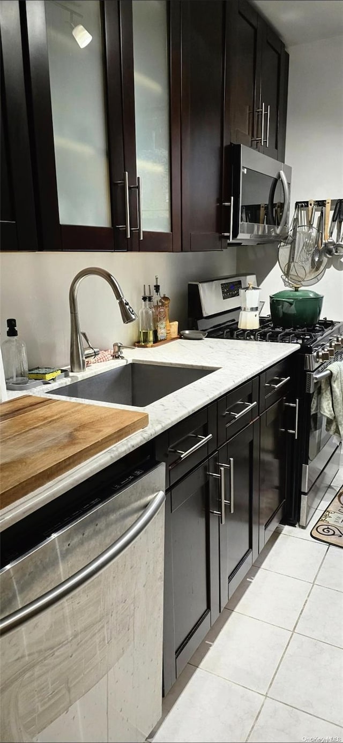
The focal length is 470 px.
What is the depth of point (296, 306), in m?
2.01
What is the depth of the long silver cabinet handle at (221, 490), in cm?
126.2
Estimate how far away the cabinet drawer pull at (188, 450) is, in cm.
110.2
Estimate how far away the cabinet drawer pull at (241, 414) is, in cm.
138.8
